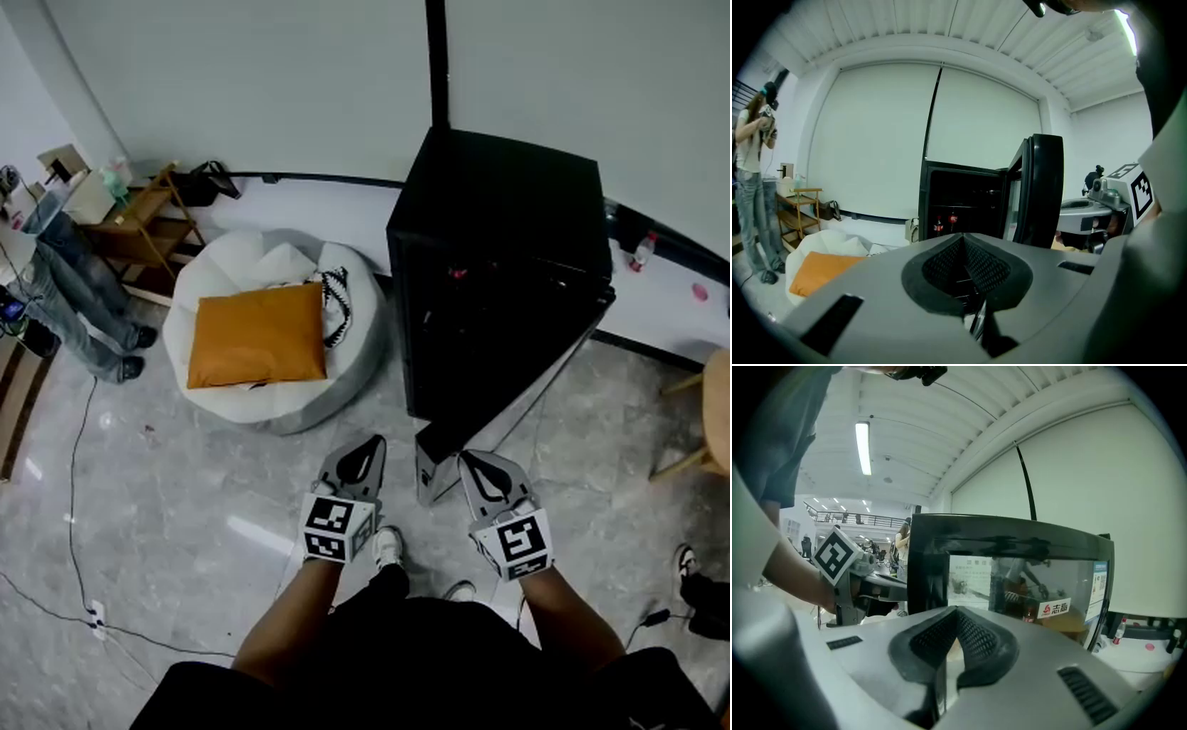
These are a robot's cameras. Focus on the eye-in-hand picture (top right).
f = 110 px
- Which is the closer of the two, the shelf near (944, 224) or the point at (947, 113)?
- The shelf near (944, 224) is closer.
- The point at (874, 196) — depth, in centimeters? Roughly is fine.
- Roughly 98 centimeters from the viewpoint.
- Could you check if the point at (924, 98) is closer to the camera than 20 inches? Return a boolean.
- false
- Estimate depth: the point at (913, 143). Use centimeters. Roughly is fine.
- The camera is 106 centimeters from the point at (913, 143).
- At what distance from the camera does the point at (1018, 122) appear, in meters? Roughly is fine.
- That's 1.36 meters.
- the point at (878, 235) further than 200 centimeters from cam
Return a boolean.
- false
